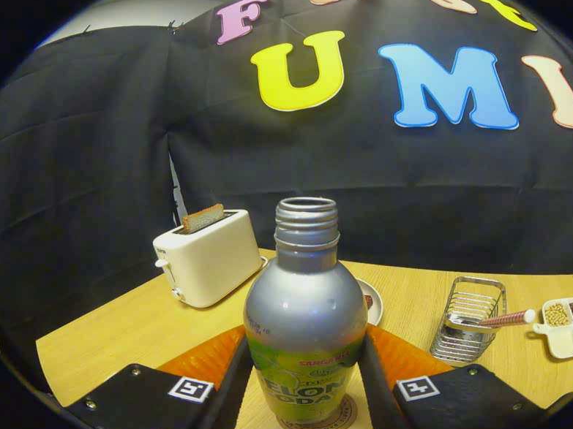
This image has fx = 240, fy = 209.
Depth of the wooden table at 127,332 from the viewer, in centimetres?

34.9 cm.

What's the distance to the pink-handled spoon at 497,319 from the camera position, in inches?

4.9 in.

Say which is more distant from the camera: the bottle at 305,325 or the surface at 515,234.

The surface at 515,234.

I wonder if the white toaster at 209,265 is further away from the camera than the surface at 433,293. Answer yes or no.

Yes.

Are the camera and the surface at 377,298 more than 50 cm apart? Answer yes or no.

No.

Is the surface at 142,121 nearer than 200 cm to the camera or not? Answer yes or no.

Yes.

